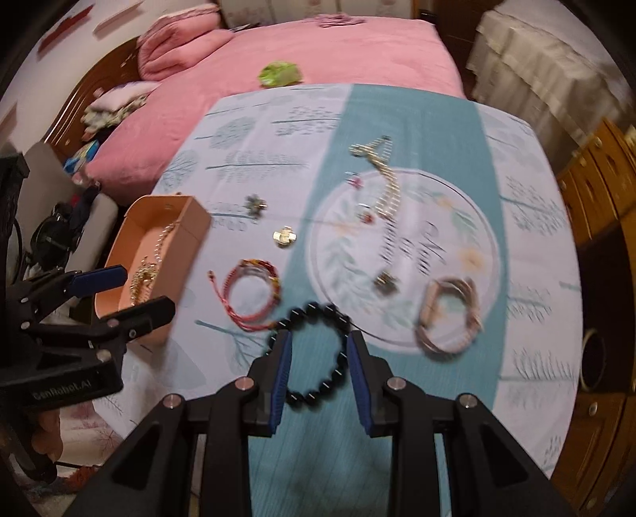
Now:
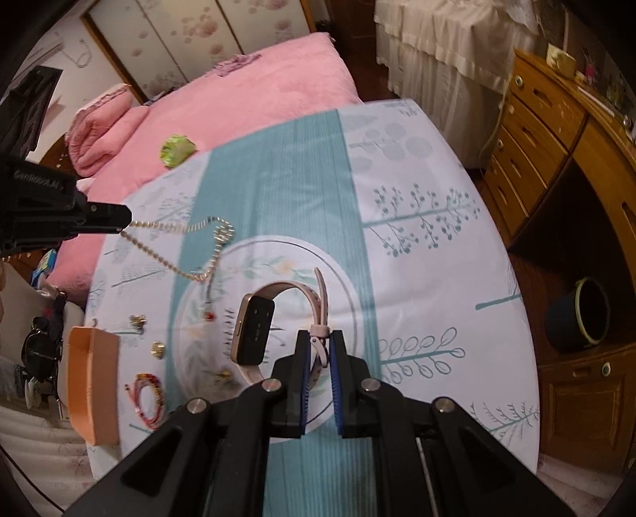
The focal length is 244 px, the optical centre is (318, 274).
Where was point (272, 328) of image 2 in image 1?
[434, 247]
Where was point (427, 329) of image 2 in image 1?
[534, 285]
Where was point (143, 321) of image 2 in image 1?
[263, 206]
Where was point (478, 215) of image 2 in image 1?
[566, 227]
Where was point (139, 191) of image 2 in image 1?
[252, 94]
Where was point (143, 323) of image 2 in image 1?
[262, 208]
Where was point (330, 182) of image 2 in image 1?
[476, 156]
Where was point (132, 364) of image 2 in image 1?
[230, 249]
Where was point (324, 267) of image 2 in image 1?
[476, 215]
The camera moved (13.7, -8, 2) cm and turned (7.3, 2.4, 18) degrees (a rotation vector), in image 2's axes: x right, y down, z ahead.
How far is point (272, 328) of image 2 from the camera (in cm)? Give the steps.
Match in image 1: (434, 247)
Lens distortion: too large to triangulate
Depth: about 21.1 cm
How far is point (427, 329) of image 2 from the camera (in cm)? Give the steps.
Match in image 1: (534, 285)
Lens distortion: too large to triangulate
Depth: about 18.0 cm
